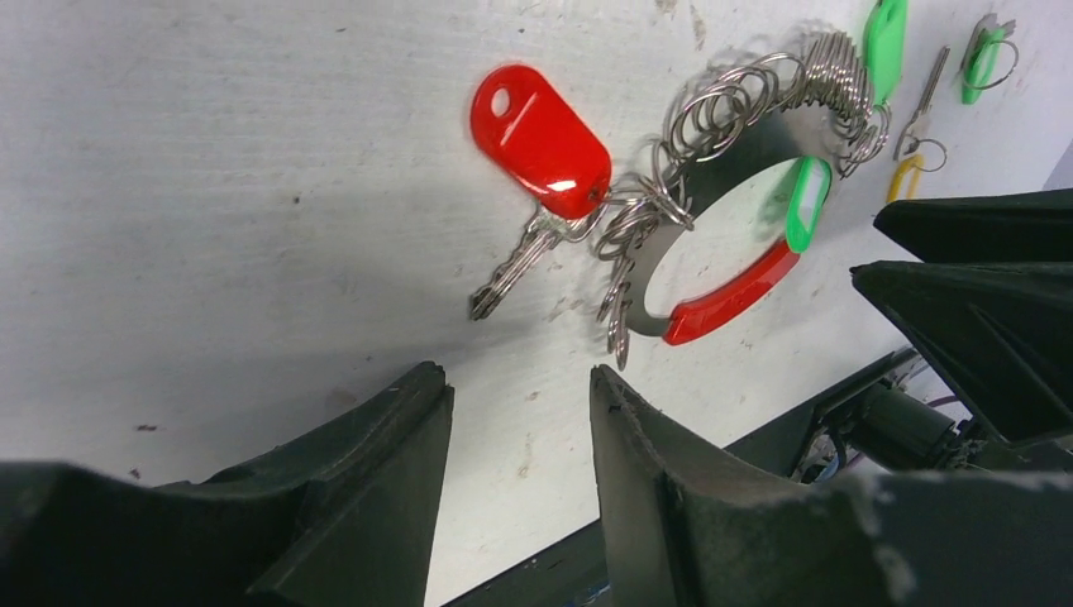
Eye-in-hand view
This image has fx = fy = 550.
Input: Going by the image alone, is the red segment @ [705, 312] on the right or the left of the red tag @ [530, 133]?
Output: Right.
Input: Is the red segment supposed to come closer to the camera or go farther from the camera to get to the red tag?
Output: Closer.
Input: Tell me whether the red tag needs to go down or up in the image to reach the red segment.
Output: Down.
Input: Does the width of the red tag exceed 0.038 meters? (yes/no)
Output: No.
